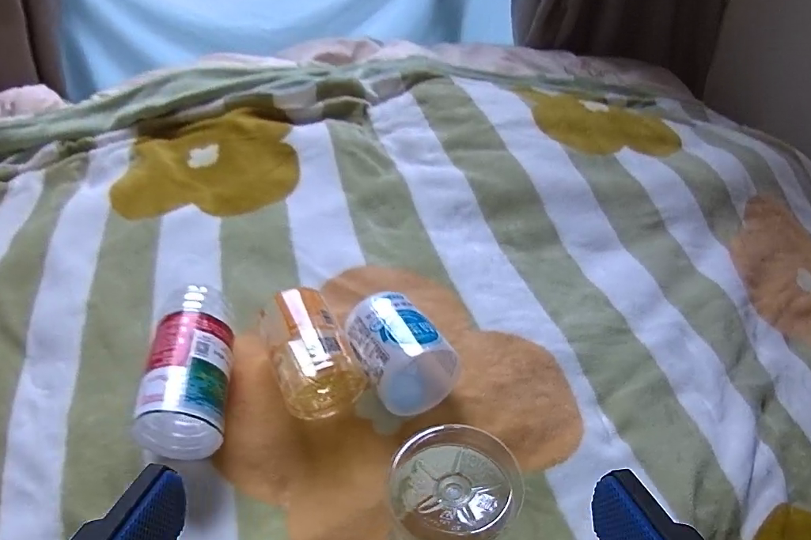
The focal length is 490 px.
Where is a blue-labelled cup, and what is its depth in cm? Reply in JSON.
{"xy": [403, 351], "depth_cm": 31.8}
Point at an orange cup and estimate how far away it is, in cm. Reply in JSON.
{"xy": [311, 355], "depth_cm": 32.3}
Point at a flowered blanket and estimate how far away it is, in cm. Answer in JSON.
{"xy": [470, 228], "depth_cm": 49.9}
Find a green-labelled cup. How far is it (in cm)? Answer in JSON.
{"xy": [450, 509], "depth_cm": 20.4}
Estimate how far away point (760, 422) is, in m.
0.343
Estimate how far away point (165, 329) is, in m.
0.326
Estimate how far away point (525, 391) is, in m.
0.360
